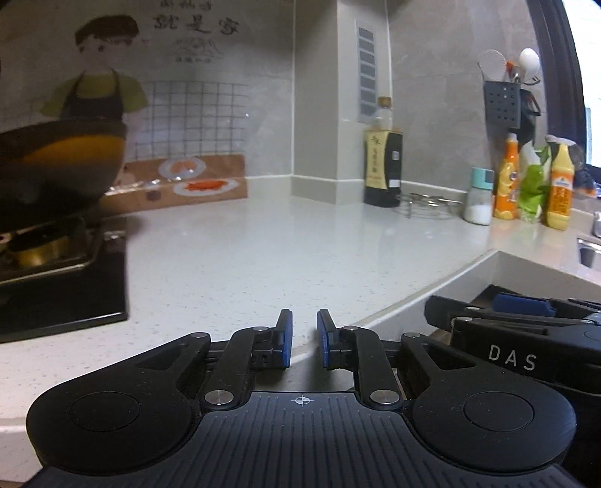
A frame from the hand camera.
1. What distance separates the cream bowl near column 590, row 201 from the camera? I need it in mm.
Not in view
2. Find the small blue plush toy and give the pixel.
Small blue plush toy not found
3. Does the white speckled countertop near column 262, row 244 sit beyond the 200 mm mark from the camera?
Yep
